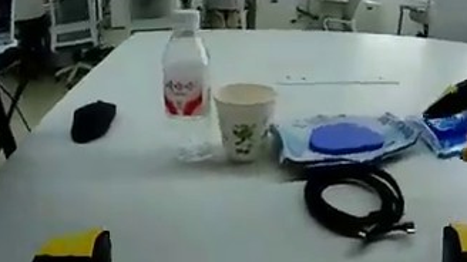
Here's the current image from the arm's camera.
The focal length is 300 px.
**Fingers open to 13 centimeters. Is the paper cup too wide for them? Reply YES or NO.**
NO

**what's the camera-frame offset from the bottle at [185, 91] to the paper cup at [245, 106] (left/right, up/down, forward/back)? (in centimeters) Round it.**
right: 6 centimeters, down: 2 centimeters, forward: 1 centimeter

